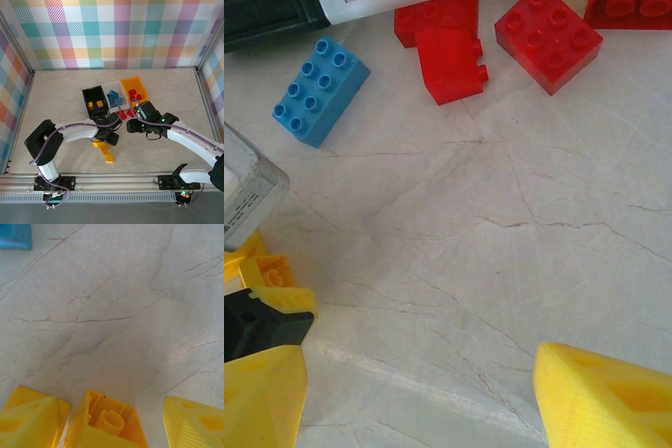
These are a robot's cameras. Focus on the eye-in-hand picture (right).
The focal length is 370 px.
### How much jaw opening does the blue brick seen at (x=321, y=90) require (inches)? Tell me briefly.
Edge to edge, the blue brick seen at (x=321, y=90) spans 1.4 in.

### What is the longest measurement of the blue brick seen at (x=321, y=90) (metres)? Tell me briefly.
Physically, the blue brick seen at (x=321, y=90) is about 0.063 m in length.

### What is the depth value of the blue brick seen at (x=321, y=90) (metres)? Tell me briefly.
In this image, the depth of the blue brick seen at (x=321, y=90) is roughly 0.231 m.

